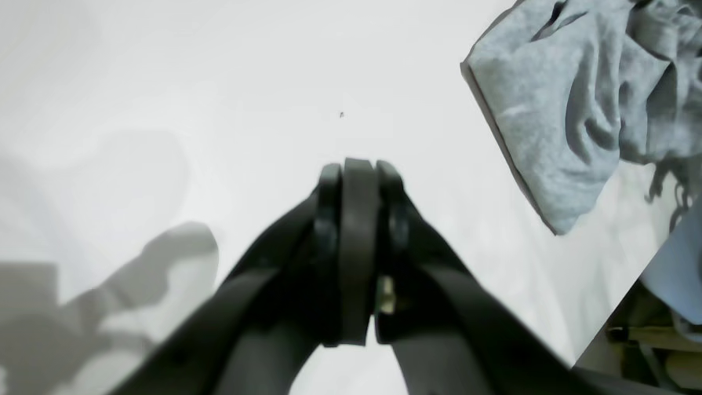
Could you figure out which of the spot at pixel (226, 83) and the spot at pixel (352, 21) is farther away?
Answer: The spot at pixel (352, 21)
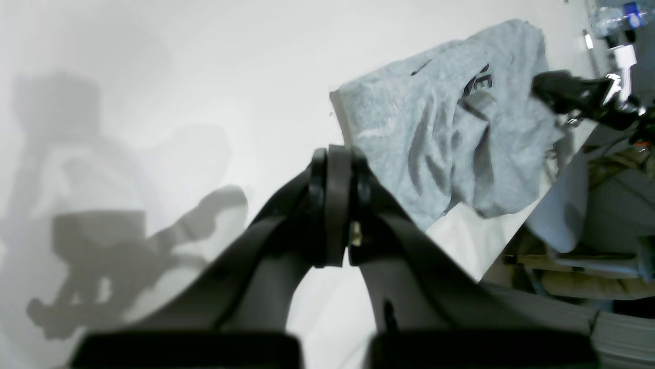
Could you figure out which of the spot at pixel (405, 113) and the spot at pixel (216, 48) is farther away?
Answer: The spot at pixel (405, 113)
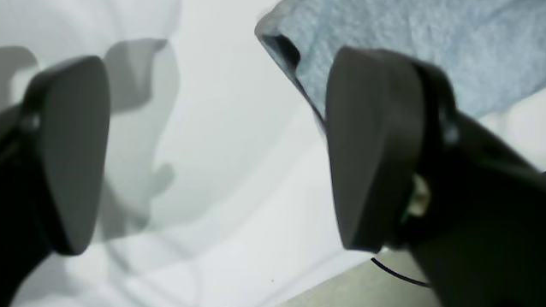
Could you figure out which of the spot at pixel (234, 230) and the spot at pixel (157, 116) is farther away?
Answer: The spot at pixel (234, 230)
